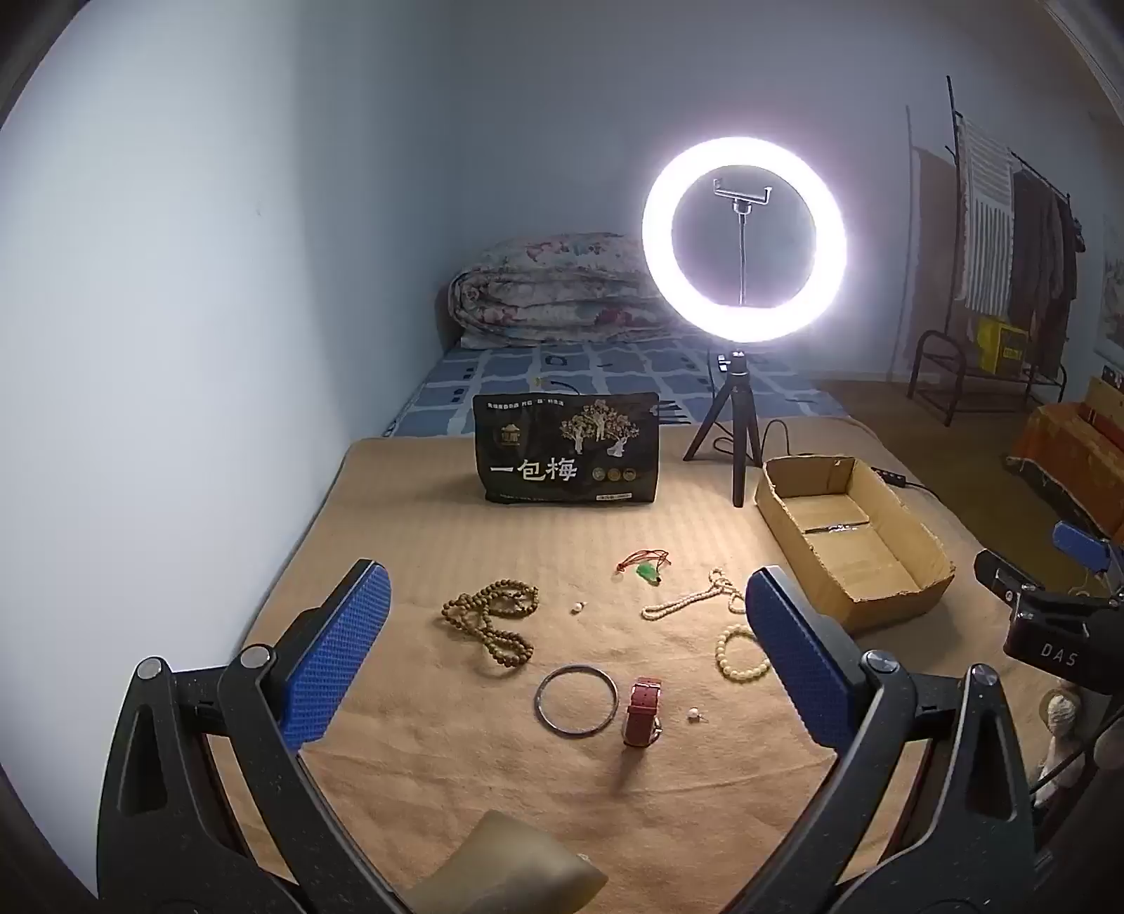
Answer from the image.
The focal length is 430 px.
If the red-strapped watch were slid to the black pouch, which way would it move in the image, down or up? Up.
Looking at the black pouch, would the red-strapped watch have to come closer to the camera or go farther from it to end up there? Farther.
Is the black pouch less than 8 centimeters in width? Nope.
